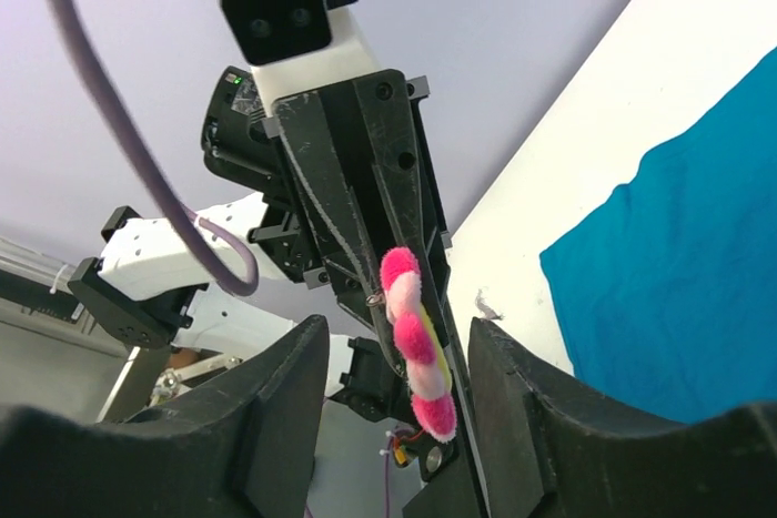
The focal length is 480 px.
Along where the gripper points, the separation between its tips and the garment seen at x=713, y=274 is 0.158 m.
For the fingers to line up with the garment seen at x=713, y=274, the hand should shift 0.249 m right.
